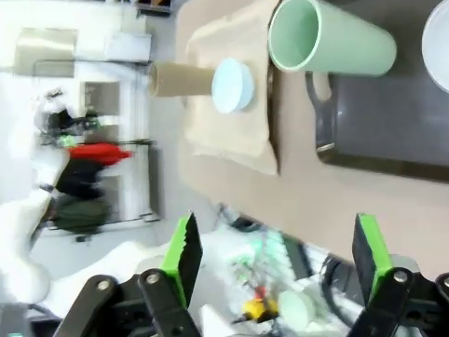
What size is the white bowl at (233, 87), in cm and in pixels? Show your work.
Actual span ~ 10.8 cm
Opposite edges: (232, 59), (232, 112)
Apparent span = 112 - 59 = 53 px
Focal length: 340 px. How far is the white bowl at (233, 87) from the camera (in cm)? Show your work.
Distance from the camera = focal length * actual span / apparent span = 340 * 10.8 / 53 = 69.3 cm
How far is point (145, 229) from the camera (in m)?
4.32
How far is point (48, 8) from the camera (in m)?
3.23
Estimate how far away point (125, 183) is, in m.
4.13
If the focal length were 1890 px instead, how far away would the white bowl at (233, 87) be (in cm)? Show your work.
Distance from the camera = focal length * actual span / apparent span = 1890 * 10.8 / 53 = 385.1 cm
